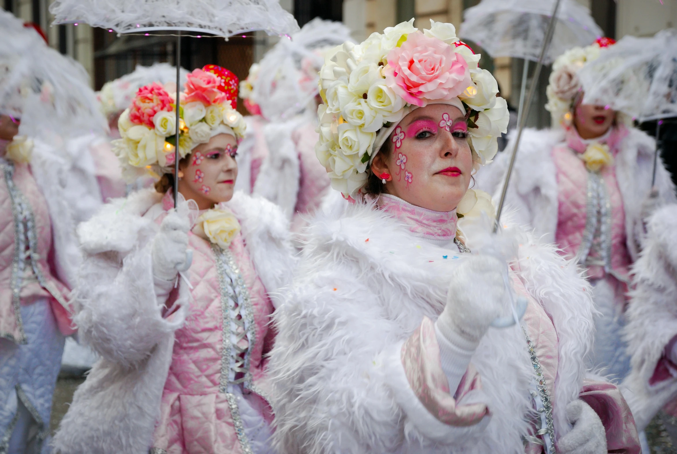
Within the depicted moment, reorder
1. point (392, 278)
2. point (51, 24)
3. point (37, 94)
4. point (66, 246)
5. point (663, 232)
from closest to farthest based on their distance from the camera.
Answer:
point (392, 278), point (51, 24), point (37, 94), point (663, 232), point (66, 246)

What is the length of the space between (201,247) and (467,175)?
1370 mm

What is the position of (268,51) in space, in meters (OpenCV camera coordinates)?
(-0.84, -2.10, 7.81)

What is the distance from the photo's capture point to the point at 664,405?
11.3 feet

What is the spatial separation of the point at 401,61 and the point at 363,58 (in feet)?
0.52

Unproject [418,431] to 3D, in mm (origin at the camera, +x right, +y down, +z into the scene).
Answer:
(197, 501, 1600)

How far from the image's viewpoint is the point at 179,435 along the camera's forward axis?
8.79ft

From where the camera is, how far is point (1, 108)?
289 cm

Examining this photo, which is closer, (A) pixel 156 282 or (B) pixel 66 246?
(A) pixel 156 282

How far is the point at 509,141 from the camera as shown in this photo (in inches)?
193

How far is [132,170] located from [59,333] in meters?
1.30

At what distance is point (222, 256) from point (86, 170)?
10.8 ft

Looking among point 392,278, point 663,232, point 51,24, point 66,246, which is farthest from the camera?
point 66,246

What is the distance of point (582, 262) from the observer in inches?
164

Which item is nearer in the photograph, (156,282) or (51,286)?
(156,282)

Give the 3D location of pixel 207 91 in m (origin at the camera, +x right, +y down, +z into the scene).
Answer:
(-0.59, -0.61, 2.95)

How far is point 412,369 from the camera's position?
1604 millimetres

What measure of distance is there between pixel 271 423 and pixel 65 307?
1.48 m

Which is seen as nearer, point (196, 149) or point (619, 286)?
point (196, 149)

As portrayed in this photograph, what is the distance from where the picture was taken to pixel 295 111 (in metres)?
6.09

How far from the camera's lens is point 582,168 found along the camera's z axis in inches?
174

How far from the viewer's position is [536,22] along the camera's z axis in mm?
4766

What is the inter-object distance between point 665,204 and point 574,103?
0.92 meters
